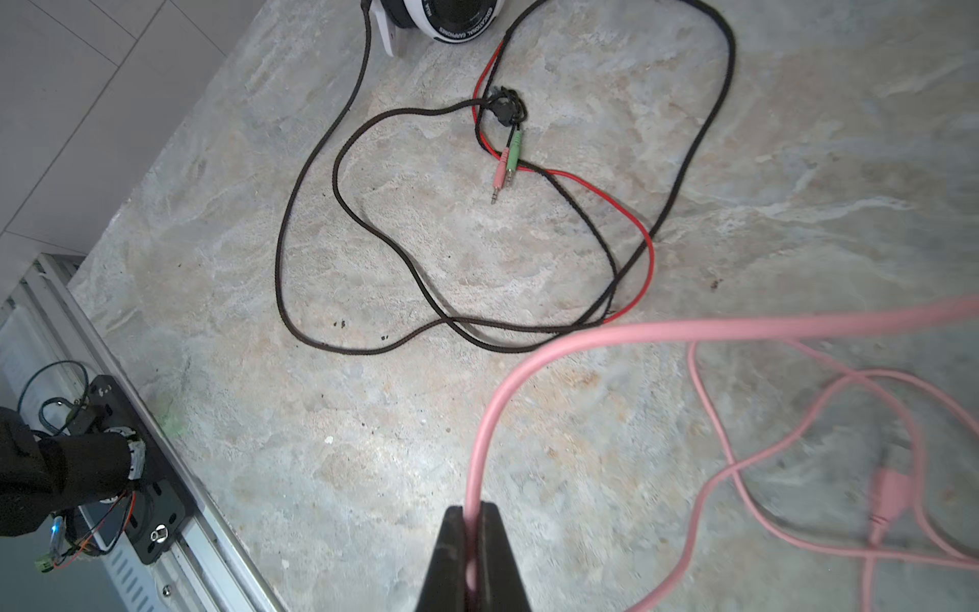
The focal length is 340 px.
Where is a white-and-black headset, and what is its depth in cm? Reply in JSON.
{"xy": [454, 22], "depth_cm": 30.9}
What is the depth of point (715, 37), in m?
0.289
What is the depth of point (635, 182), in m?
0.287
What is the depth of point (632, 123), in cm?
29.5
